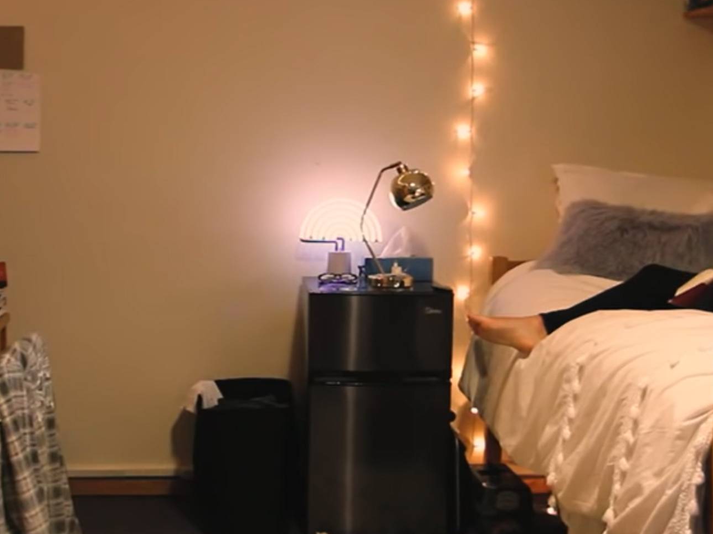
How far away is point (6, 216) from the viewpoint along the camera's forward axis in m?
3.80

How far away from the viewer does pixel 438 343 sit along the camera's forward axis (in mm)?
3461

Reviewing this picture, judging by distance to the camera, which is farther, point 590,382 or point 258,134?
point 258,134

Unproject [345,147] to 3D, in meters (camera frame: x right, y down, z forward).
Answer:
(-0.04, -0.39, 3.91)

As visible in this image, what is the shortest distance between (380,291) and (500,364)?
410 mm

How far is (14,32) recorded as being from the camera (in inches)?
147

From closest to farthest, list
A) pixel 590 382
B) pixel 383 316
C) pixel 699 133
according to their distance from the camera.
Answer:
pixel 590 382 → pixel 383 316 → pixel 699 133

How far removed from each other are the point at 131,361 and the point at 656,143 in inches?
75.8

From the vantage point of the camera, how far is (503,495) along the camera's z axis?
3.52 m

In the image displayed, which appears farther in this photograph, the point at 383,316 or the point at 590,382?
the point at 383,316

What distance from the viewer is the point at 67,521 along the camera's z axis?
3.07 m

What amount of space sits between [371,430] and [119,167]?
1.20 meters

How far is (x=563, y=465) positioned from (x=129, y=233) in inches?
68.8

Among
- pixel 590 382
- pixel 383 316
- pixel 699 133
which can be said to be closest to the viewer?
pixel 590 382

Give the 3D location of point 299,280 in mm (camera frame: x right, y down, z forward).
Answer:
(-191, 46, 3939)

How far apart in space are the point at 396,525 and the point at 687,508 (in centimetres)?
145

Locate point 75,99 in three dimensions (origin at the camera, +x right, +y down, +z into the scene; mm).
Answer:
(-909, -542, 3791)

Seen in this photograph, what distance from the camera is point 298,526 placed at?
3.58 m

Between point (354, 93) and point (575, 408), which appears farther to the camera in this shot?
point (354, 93)

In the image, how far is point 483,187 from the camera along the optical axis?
13.2 ft

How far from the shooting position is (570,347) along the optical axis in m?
2.95

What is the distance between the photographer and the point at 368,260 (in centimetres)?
382

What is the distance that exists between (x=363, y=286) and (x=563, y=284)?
23.1 inches
